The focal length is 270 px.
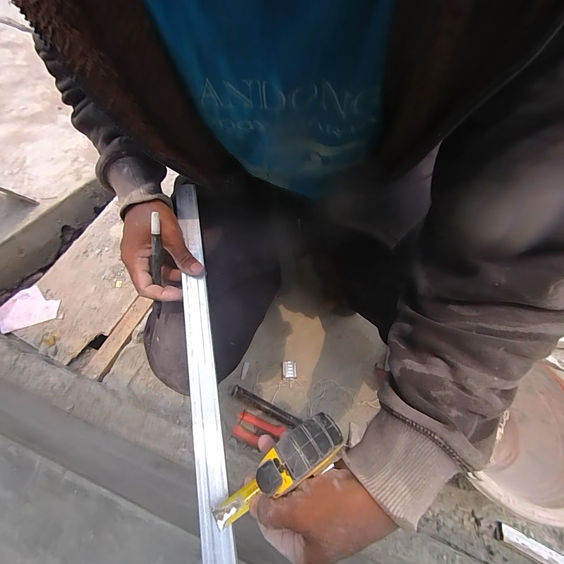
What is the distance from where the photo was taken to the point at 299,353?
599 millimetres

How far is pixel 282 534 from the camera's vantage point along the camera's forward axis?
22.2cm

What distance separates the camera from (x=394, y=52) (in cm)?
16.6

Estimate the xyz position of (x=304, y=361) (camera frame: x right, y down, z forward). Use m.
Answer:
(0.048, 0.172, 0.592)

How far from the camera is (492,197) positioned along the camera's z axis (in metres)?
0.20

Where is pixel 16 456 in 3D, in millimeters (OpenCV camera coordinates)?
(-277, 182, 284)

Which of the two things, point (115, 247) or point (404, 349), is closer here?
point (404, 349)

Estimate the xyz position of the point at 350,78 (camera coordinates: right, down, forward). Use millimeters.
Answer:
(49, -144, 193)

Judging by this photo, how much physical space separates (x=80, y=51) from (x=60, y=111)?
3.157 feet

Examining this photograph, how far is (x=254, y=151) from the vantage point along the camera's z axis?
0.947 feet

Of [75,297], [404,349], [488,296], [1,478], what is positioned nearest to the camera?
[488,296]

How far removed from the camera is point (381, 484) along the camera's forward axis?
0.635 ft

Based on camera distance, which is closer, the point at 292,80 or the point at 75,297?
the point at 292,80

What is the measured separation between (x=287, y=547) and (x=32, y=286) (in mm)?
761

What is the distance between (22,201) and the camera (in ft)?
2.17

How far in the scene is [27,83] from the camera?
0.96 metres

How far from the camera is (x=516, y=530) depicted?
0.47m

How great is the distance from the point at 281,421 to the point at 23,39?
1.77 m

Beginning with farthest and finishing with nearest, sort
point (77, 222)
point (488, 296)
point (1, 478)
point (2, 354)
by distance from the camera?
point (77, 222)
point (2, 354)
point (1, 478)
point (488, 296)

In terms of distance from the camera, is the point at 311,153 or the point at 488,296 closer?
the point at 488,296

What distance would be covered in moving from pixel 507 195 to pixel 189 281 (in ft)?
1.02

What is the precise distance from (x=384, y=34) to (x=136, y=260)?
11.79 inches

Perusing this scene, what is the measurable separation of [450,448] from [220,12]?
0.33 meters
